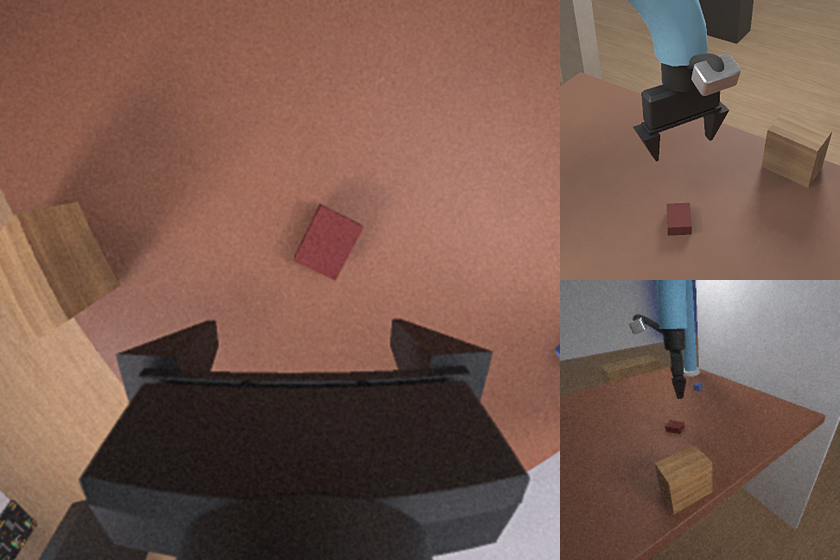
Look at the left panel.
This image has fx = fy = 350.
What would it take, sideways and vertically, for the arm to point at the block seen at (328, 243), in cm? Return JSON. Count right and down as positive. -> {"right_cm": 1.8, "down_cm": -2.1}
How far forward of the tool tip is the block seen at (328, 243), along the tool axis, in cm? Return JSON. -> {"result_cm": 10.9}
